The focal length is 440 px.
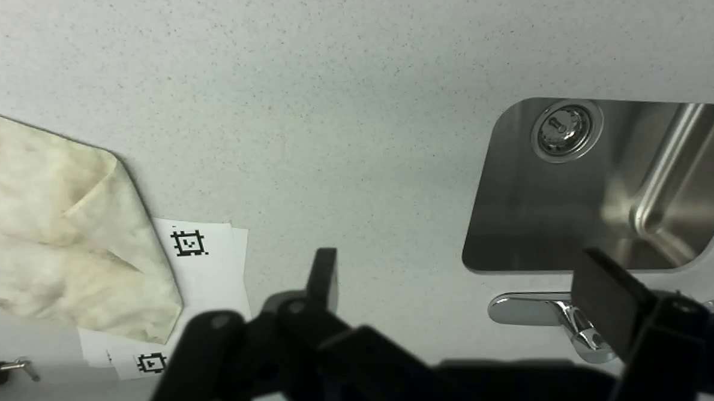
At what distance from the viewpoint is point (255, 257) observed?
0.59m

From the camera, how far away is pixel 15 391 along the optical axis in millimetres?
702

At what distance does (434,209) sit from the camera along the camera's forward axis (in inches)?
22.34

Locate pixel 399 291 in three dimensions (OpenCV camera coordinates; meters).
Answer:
(0.062, 0.134, 0.645)

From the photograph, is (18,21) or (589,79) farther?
(589,79)

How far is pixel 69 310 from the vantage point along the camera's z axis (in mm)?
604

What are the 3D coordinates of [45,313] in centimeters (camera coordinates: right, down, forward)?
(-42.1, 15.3, 60.4)

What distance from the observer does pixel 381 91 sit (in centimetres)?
47.5

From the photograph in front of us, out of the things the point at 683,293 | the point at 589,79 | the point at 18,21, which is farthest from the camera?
the point at 683,293

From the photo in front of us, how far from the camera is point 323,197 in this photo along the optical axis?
0.55 metres

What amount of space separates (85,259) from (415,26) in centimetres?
48.9

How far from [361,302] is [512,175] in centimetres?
33.0

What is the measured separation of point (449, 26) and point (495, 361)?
21.92 inches

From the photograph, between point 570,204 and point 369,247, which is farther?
point 570,204

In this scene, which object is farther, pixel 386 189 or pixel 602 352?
pixel 602 352

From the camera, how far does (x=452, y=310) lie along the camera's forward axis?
673 mm

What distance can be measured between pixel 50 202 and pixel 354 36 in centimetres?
38.9

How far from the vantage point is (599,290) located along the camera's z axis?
0.14 meters

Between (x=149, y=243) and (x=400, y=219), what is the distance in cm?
31.5

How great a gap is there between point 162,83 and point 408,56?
253 millimetres

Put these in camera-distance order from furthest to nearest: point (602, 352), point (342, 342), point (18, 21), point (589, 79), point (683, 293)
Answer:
point (683, 293), point (602, 352), point (589, 79), point (18, 21), point (342, 342)

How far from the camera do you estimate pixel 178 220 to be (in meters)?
0.55

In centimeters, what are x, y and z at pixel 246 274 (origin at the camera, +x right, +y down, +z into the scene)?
(-15.1, 10.1, 60.4)
